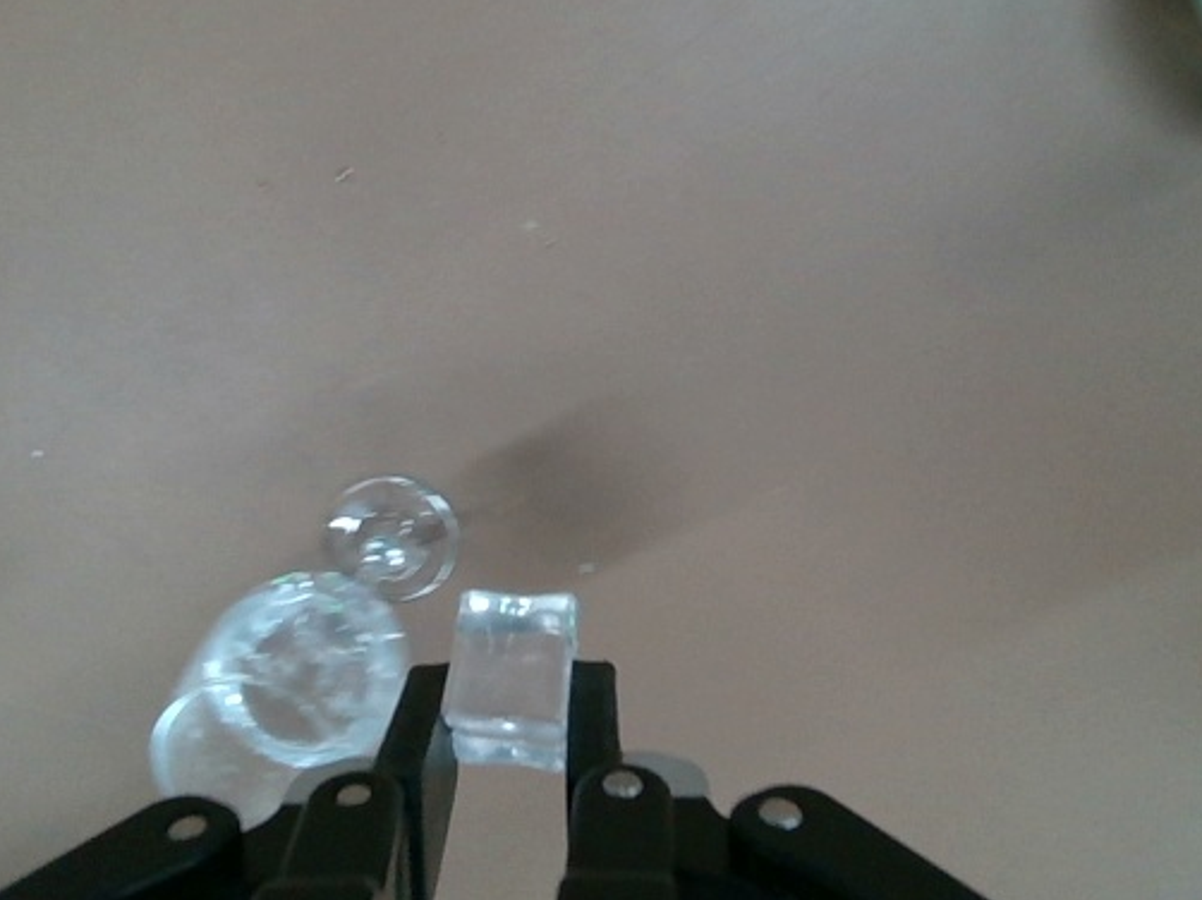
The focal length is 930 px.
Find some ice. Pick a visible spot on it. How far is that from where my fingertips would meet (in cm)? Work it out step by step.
Where the fingertips would meet: pixel (509, 714), depth ≈ 16.4 cm
Ice: pixel (513, 642), depth ≈ 15.7 cm
Forward = object depth - fingertip depth = 15.7 - 16.4 = -0.7 cm
Right of the fingertips ≈ 0.1 cm
Down from the fingertips ≈ -1.5 cm
Straight-line distance = √(forward² + right² + down²) = √((-0.7)² + 0.1² + (-1.5)²) = 1.7 cm
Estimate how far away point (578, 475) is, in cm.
47.7
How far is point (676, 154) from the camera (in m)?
0.440
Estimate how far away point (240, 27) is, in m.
0.440
